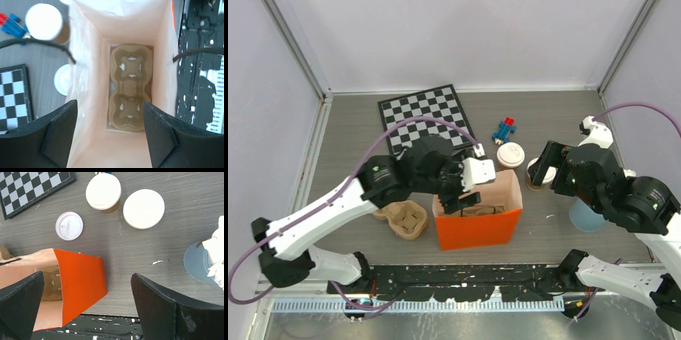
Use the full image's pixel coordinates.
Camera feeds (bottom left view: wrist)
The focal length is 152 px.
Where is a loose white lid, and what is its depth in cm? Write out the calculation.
Location: (69, 225)
Edges: (69, 211), (69, 240)
Size in pixels = 240 - 211 = 29 px
True size ≈ 9.3 cm
Distance from the camera = focal length · true size / size in pixels = 152 · 9.3 / 29 = 48.7 cm
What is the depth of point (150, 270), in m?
0.418
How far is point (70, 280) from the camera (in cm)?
24.5
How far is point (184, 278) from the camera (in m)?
0.390
